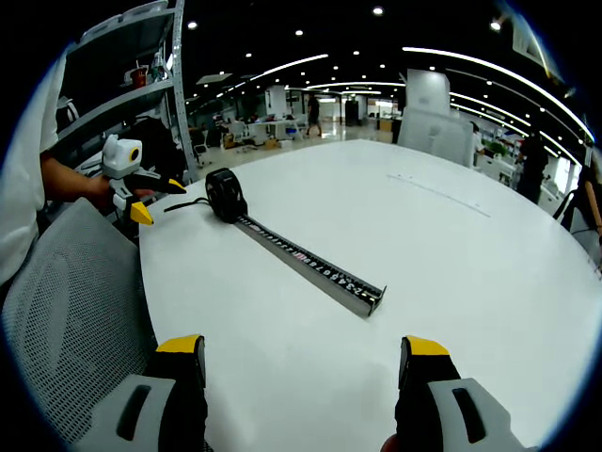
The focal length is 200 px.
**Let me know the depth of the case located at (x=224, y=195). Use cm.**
Roughly 30.7 centimetres.

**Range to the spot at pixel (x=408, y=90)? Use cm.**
Somewhere near 284.4 centimetres.

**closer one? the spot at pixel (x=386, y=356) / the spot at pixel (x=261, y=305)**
That's the spot at pixel (x=386, y=356).

